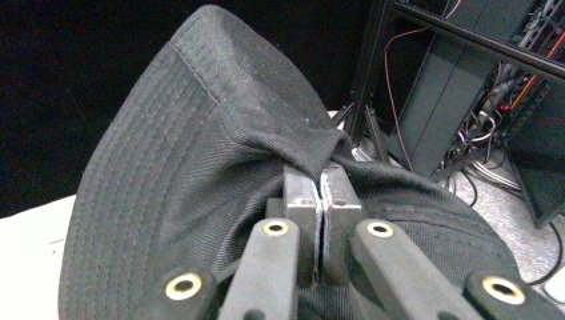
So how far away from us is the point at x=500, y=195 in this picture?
Close to 56 inches.

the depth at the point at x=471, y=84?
Maybe 42 inches.

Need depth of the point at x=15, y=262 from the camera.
It's about 34 inches away.

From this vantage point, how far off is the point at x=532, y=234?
Maybe 50 inches.

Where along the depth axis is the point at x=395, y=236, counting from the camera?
It's about 3 inches away.

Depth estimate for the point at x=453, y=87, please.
About 44 inches from the camera.

